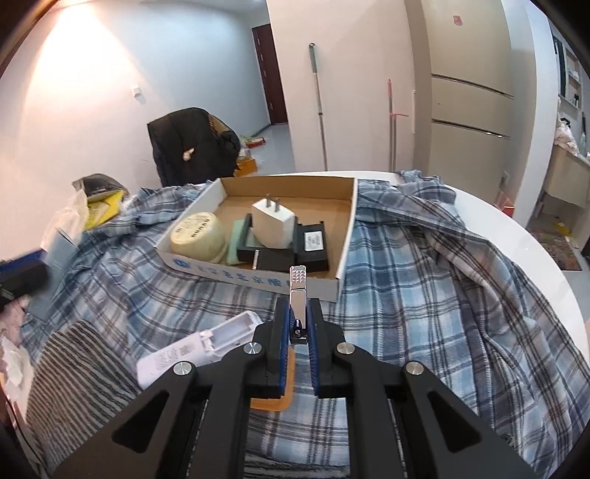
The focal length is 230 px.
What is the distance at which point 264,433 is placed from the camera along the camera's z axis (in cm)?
13.2

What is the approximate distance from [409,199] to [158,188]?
2.211 m

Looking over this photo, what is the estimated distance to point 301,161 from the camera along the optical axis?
1.755 meters

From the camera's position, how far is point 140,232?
37.3 cm

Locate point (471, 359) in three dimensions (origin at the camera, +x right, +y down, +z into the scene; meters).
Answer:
(0.162, 0.103, 0.139)

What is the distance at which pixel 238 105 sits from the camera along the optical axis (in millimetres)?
2976

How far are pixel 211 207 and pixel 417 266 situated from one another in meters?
0.329

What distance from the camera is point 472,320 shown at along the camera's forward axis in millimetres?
164

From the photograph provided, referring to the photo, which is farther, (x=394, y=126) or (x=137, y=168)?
(x=137, y=168)

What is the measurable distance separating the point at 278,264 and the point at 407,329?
142mm

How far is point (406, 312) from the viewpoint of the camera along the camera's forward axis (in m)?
0.190

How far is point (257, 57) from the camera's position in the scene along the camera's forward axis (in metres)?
3.149

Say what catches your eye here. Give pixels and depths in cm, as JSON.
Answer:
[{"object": "cardboard tray", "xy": [347, 235], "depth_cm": 22.5}, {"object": "nail clipper", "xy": [298, 291], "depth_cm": 13.0}]

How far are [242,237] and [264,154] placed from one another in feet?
9.161

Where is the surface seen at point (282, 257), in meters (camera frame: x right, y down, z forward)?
(-0.012, 0.012, 0.235)

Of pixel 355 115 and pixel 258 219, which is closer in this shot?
pixel 258 219

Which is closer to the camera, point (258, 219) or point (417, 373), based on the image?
point (417, 373)

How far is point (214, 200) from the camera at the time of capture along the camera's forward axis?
1.229 feet
